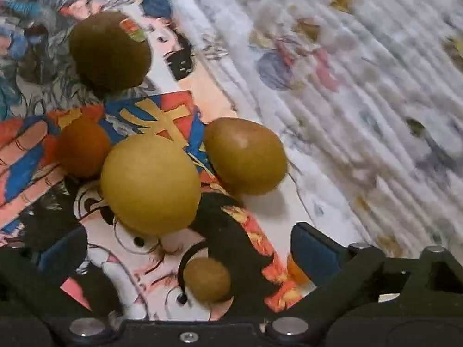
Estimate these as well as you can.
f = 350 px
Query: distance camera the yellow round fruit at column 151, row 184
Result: 18.1 cm
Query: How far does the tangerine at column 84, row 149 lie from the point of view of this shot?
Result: 19.4 cm
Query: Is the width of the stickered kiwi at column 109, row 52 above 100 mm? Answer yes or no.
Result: No
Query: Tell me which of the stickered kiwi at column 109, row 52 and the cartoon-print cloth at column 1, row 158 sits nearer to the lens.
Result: The cartoon-print cloth
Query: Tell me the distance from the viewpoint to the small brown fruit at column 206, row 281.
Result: 19.5 cm
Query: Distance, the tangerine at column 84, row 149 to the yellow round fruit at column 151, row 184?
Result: 4.6 cm
